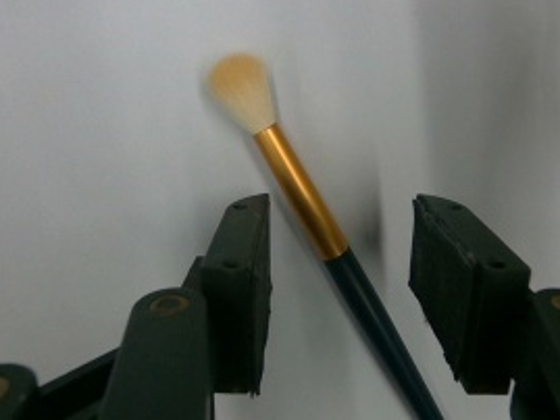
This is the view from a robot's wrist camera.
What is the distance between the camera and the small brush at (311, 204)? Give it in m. 0.107 m
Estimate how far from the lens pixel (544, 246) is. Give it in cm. 12.4 cm
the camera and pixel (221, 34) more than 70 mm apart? yes
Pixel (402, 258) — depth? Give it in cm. 11.9 cm
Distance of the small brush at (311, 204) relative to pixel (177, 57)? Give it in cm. 4.5 cm
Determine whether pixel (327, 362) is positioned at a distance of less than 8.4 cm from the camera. no
